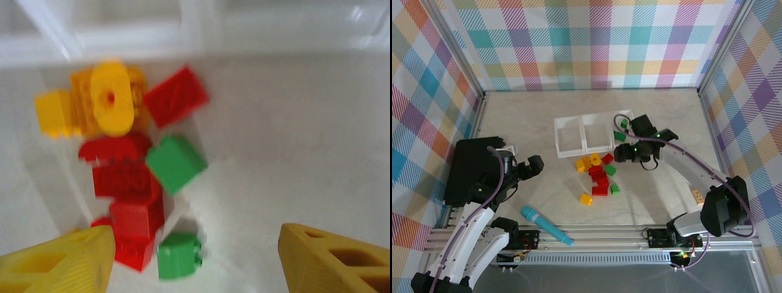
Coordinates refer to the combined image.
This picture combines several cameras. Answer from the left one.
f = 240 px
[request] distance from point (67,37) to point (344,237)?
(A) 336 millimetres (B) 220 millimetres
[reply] (B) 220 millimetres
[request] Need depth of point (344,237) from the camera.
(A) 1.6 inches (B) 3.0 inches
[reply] (B) 3.0 inches
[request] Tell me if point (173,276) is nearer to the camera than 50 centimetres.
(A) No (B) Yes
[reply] (B) Yes
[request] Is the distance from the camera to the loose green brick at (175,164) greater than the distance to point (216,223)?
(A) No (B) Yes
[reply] (A) No
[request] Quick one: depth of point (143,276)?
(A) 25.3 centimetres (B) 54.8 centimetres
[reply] (A) 25.3 centimetres
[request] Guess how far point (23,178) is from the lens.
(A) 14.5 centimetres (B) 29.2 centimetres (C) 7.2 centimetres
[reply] (B) 29.2 centimetres
